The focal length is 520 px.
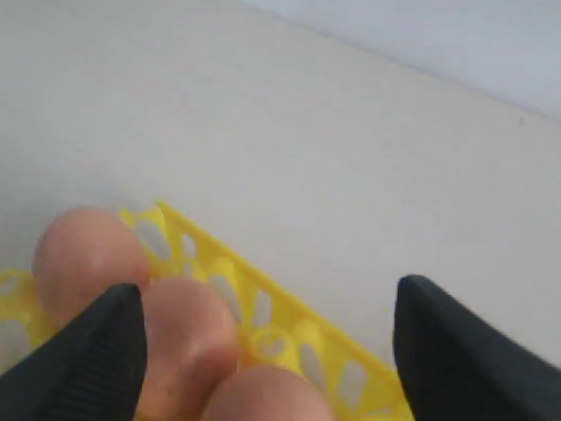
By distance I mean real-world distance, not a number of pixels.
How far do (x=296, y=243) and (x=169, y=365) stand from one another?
0.123 m

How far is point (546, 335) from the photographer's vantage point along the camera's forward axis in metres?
0.245

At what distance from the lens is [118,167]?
0.316m

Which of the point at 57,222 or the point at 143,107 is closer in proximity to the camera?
the point at 57,222

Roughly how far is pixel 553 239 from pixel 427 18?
16.3 centimetres

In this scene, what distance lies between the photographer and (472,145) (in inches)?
12.63

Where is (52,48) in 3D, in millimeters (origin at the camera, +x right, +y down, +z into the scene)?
(-181, -129, 403)

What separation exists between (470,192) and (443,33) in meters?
0.117

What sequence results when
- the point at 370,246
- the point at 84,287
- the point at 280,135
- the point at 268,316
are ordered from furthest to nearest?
the point at 280,135 > the point at 370,246 > the point at 268,316 > the point at 84,287

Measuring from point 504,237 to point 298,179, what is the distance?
113 millimetres

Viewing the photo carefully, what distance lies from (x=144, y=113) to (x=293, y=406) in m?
0.249

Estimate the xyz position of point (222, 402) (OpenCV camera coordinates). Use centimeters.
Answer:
(-1.8, 5.8, 16.3)

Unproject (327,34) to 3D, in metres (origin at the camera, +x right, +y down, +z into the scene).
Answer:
(0.037, -0.138, 0.404)

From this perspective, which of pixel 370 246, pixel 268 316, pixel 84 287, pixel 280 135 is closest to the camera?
pixel 84 287

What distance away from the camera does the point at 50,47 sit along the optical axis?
0.404 metres

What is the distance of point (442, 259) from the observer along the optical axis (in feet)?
0.885

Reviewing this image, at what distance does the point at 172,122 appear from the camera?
0.341 meters

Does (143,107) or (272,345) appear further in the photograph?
(143,107)

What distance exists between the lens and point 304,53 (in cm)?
38.8

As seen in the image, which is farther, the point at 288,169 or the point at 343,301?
the point at 288,169

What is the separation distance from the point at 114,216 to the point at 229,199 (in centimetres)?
10.5

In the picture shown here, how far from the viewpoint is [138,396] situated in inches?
4.57

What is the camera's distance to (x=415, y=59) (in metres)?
0.370
